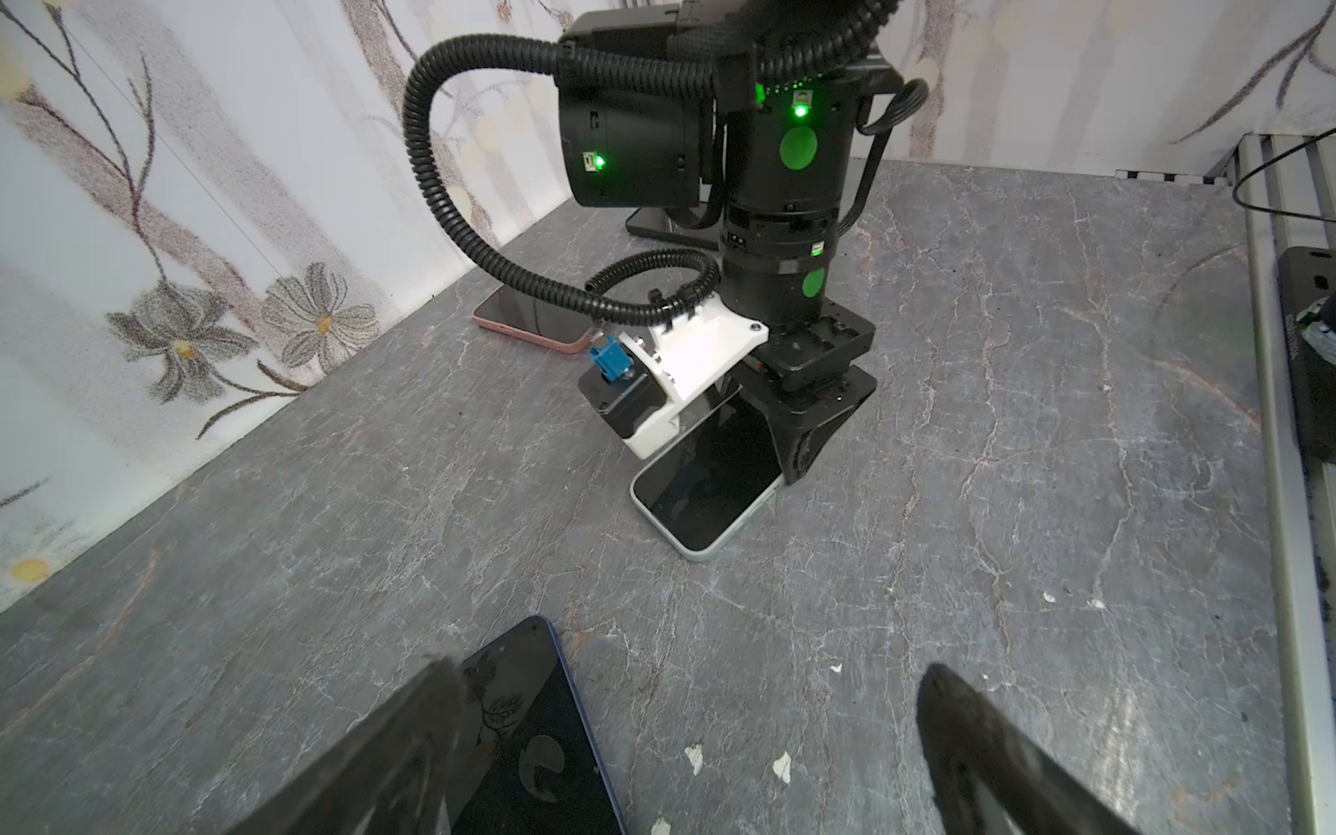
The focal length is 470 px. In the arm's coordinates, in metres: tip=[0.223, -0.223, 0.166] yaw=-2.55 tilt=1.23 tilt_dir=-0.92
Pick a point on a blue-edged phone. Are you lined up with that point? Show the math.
Blue-edged phone: at (531, 778)
Where the gripper would land if lowered straight down: (744, 794)
Error right in the image ≈ -0.100 m
Error up in the image ≈ 0.008 m
Image right, in the arm's axes = (cos(yaw), sin(yaw)) = (cos(-2.55), sin(-2.55)) = (-0.830, -0.558)
Image up, in the arm's axes = (-sin(yaw), cos(yaw)) = (0.558, -0.830)
Move = error right × image right + error up × image up = -0.100 × (-0.830, -0.558) + 0.008 × (0.558, -0.830) = (0.087, 0.049) m
New position = tip + move = (0.223, -0.223) + (0.087, 0.049) = (0.310, -0.174) m
Distance to move = √(0.087² + 0.049²) = 0.100 m
Lined up (within 0.02 m)? 0.100 ≥ 0.02, so no
